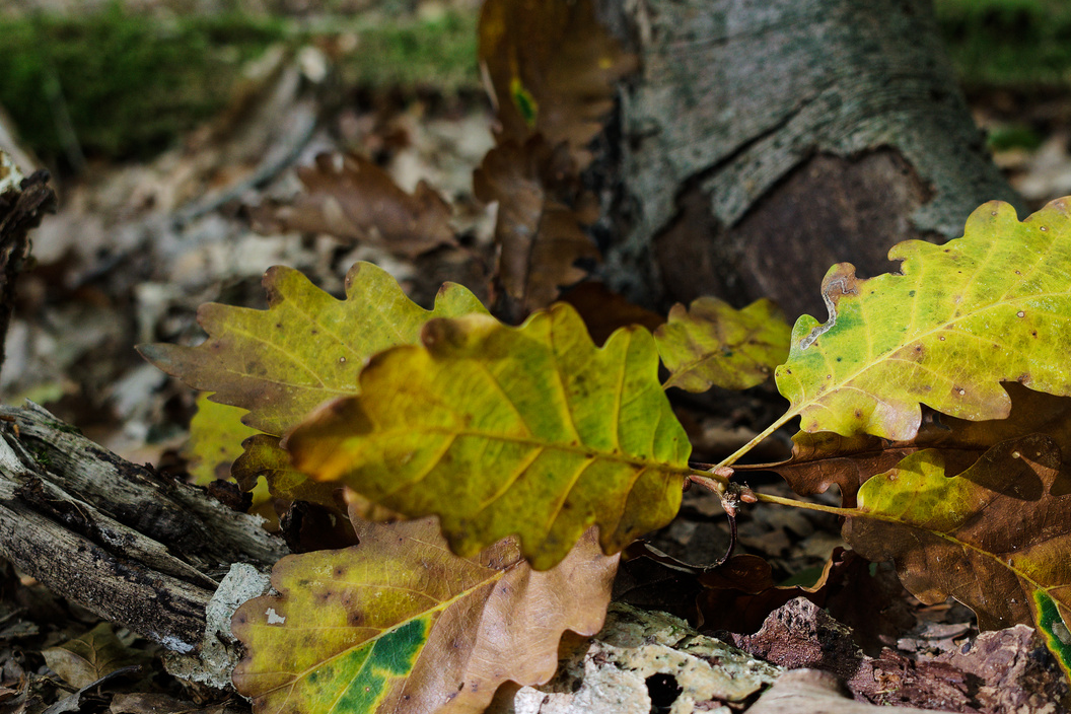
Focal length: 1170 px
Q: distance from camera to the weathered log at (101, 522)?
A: Around 11.6 inches.
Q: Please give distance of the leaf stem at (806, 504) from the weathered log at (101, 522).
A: About 6.9 inches, straight-line.
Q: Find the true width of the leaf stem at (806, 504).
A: Around 0.1 inches, I'd say.
